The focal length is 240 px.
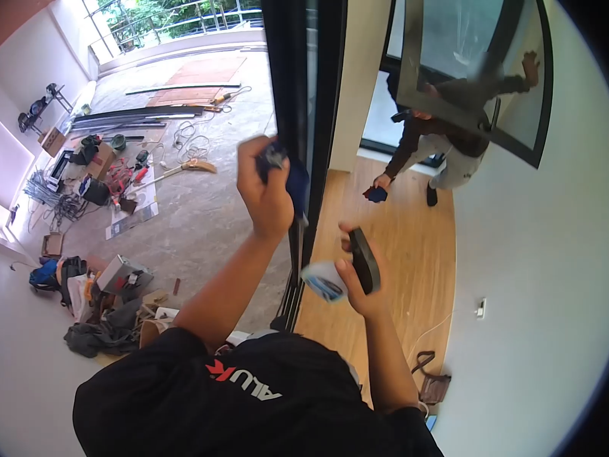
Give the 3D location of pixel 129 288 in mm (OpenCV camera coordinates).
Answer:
(-1278, 456, 1337)

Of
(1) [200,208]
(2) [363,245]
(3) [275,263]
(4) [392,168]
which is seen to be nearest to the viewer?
(2) [363,245]

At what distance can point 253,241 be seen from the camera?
12.36 inches

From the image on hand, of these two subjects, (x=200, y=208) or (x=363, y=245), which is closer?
(x=363, y=245)

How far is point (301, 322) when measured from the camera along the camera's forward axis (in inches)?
54.26

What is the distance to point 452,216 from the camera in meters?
1.70

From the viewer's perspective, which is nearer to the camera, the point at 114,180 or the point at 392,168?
the point at 392,168

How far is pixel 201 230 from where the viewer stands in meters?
1.73

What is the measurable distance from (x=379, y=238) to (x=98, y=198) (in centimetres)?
266.2

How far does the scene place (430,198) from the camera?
1.69m

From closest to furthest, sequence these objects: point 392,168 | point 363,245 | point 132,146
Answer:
point 363,245
point 392,168
point 132,146

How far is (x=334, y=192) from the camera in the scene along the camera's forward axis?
1.73 meters

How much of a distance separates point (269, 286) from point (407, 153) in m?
1.24

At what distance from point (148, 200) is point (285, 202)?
82.76 inches

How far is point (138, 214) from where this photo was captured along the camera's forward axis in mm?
1758

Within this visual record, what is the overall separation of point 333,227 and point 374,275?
4.166 ft

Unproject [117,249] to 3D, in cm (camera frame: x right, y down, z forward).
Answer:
(-164.9, 19.9, 159.2)

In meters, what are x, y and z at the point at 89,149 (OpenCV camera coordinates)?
(-2.238, -0.848, 1.574)

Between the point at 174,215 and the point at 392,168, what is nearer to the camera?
the point at 392,168

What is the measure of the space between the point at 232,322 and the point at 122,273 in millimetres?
1426

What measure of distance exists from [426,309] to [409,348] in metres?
0.29

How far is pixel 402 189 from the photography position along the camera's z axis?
1.74 metres

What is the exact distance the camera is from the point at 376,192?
1378 millimetres
